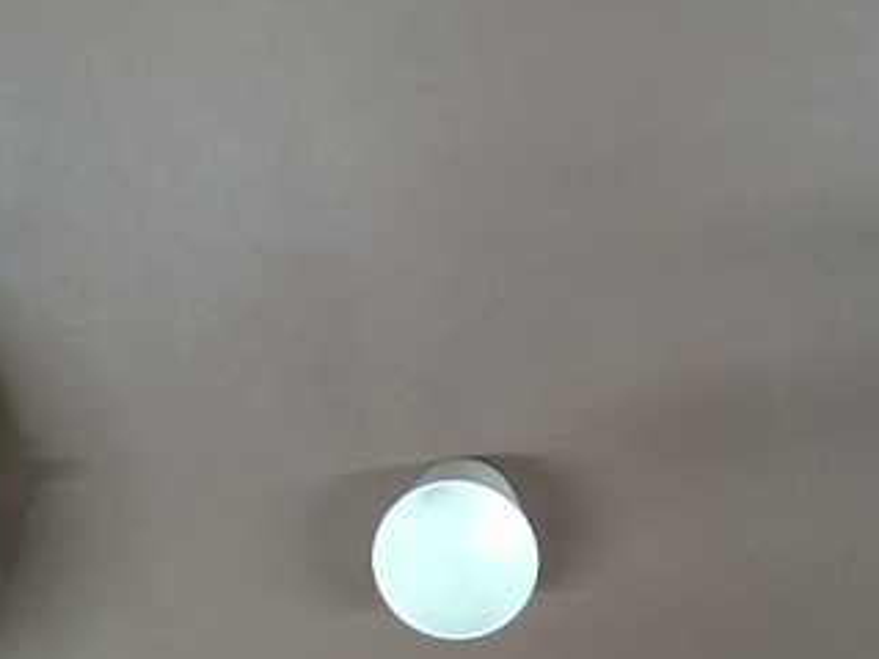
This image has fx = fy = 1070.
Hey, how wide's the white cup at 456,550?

3.1 inches.

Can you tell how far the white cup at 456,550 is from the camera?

19.3 inches.

